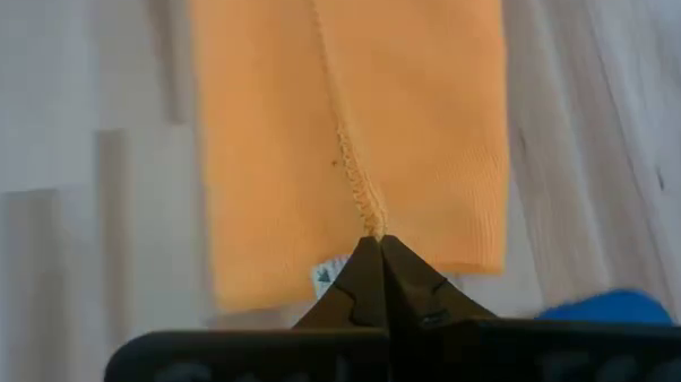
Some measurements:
Can you tell how far pixel x=151, y=254 is from the camera? -> 178mm
which one is more distant pixel x=179, y=216 or pixel x=548, y=120 -> Pixel x=548, y=120
Tell me the distance from the viewpoint to pixel x=207, y=206. -> 181mm
Tell me the distance from the viewpoint to pixel x=549, y=213. -> 206mm
